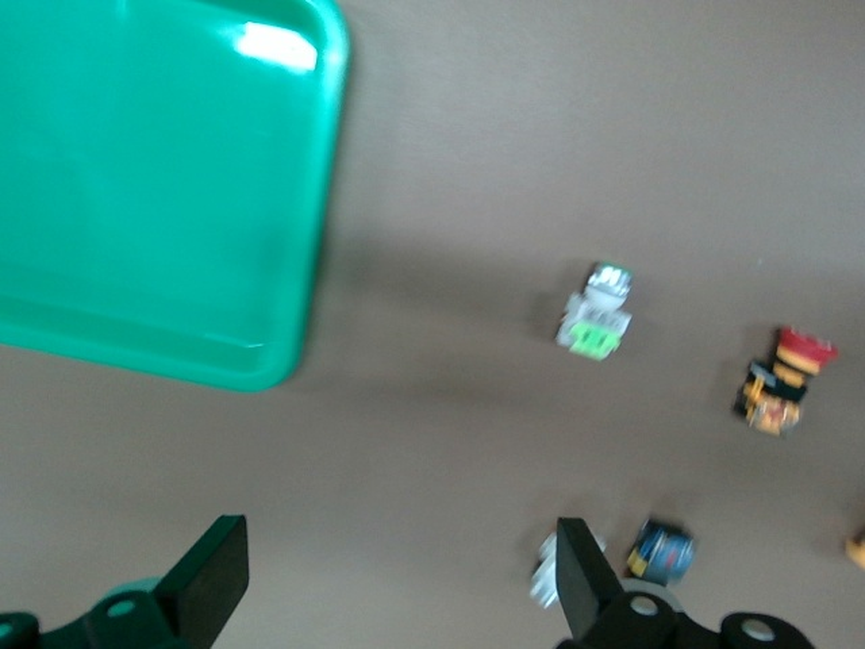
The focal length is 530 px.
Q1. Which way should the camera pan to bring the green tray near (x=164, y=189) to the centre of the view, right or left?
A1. left

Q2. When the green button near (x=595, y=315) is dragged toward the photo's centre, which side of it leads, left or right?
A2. left

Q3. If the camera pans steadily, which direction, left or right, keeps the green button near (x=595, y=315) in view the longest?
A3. right

